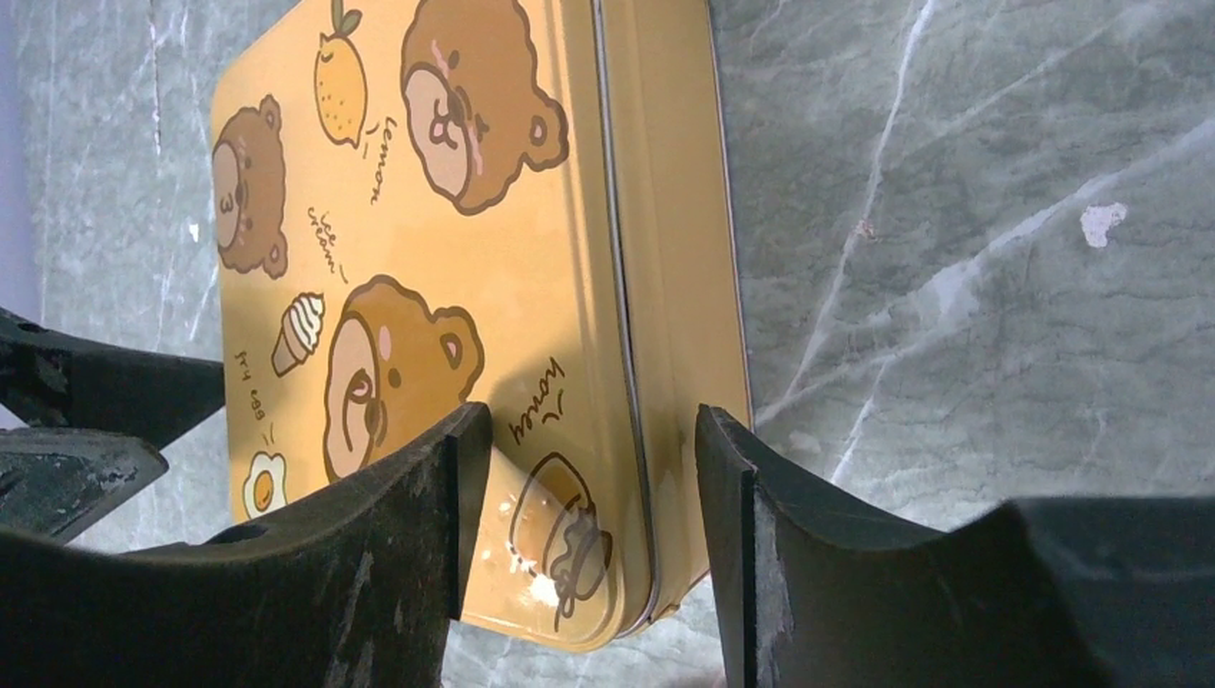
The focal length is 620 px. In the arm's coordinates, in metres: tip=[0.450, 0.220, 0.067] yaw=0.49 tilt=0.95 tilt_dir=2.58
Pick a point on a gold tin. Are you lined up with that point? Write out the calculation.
Gold tin: pixel (470, 158)
Spot straight below the gripper: (594, 419)
Gap right in the picture: about -0.026 m
Gap up in the picture: about 0.062 m
Picture right, in the arm's axes = (cos(yaw), sin(yaw)) = (cos(0.49), sin(0.49)) = (0.882, 0.471)
Picture up, in the arm's axes = (-sin(yaw), cos(yaw)) = (-0.471, 0.882)
Move = gap right * picture right + gap up * picture up = -0.026 * (0.882, 0.471) + 0.062 * (-0.471, 0.882) = (-0.052, 0.042) m
New position = tip + move = (0.450, 0.220) + (-0.052, 0.042) = (0.398, 0.262) m
Distance to move = sqrt((-0.052)^2 + 0.042^2) = 0.067 m
Lined up (within 0.02 m)? 0.067 >= 0.02, so no
